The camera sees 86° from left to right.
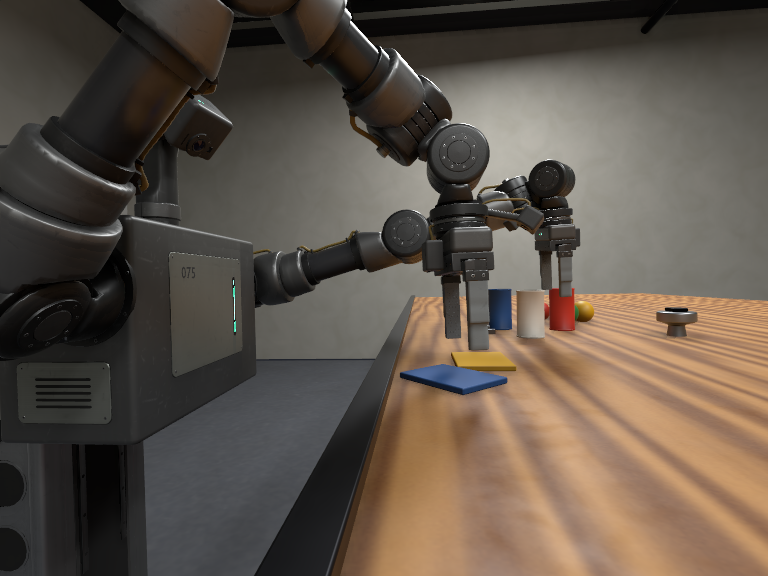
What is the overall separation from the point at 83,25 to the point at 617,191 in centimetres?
621.6

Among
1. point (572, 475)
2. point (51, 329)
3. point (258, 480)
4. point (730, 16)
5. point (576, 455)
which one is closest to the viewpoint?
point (572, 475)

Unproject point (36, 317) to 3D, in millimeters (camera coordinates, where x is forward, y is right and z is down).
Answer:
(365, -309, 26)

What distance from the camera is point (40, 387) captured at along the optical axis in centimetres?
48.0

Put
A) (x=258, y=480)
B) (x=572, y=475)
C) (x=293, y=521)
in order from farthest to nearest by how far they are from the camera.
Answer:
(x=258, y=480)
(x=572, y=475)
(x=293, y=521)

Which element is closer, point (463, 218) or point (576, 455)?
point (576, 455)

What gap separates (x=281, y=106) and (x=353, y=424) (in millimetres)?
5599

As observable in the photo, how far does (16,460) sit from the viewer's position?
1.858 feet

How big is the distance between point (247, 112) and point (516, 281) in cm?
400.4

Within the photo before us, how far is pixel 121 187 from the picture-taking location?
37.2 cm

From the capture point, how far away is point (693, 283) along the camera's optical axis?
4.822 m

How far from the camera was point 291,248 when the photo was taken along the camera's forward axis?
523.4 cm

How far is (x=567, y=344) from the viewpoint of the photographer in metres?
0.771

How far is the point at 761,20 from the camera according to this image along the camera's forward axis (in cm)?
470.3

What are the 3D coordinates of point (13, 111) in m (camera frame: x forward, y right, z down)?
(3.591, -3.242, -1.544)

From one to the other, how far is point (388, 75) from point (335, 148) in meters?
5.010

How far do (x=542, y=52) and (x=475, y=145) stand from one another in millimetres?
5495

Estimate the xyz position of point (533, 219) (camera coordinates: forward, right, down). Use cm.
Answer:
(47.2, 17.2, -7.9)

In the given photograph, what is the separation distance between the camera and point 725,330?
0.912m

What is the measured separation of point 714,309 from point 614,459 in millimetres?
1542

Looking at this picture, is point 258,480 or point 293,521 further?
point 258,480

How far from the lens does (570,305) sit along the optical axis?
3.154 ft

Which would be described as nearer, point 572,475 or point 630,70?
point 572,475
